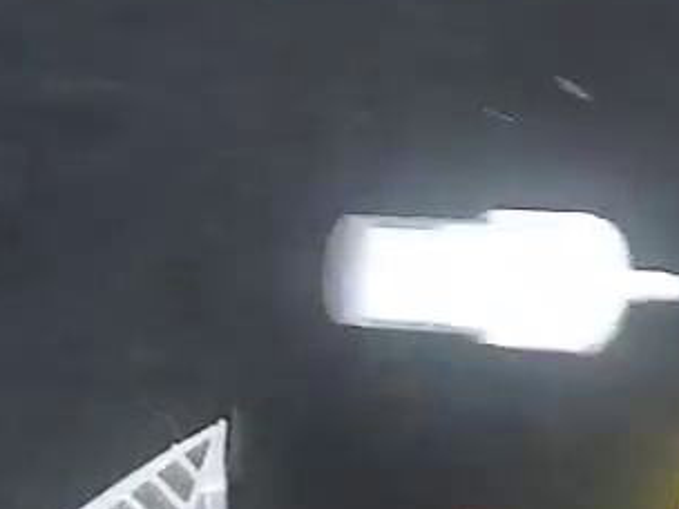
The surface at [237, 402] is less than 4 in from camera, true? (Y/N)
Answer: N
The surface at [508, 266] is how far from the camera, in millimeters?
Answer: 171 mm
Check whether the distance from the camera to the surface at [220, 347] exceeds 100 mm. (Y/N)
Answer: Y
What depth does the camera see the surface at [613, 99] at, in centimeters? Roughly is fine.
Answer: 18 cm
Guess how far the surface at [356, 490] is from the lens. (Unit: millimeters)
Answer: 167 mm
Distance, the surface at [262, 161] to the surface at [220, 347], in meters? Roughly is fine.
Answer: 0.03 m
